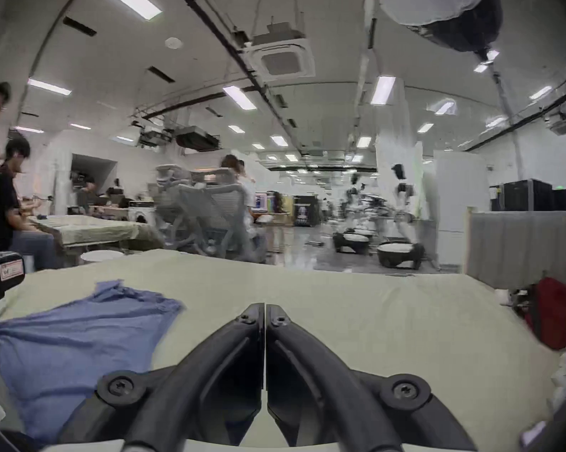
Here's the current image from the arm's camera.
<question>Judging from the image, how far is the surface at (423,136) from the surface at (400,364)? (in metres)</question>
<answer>About 8.07 metres.</answer>
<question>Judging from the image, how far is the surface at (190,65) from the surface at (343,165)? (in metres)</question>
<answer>About 6.51 metres.</answer>
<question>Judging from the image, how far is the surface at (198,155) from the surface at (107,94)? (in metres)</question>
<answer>About 4.60 metres.</answer>
